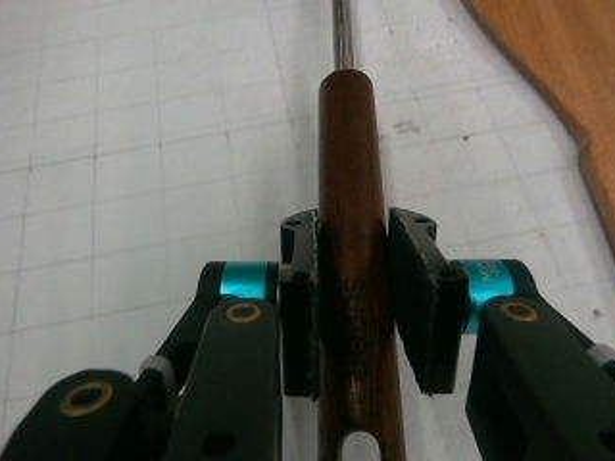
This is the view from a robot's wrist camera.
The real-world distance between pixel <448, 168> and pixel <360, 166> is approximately 55 mm.
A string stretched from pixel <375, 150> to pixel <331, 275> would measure 38 mm.
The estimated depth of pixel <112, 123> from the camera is 156 mm.
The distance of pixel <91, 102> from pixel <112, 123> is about 15 mm.
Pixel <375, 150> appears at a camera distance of 108 mm.
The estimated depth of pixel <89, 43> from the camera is 173 mm.
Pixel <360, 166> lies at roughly 100 mm from the camera.
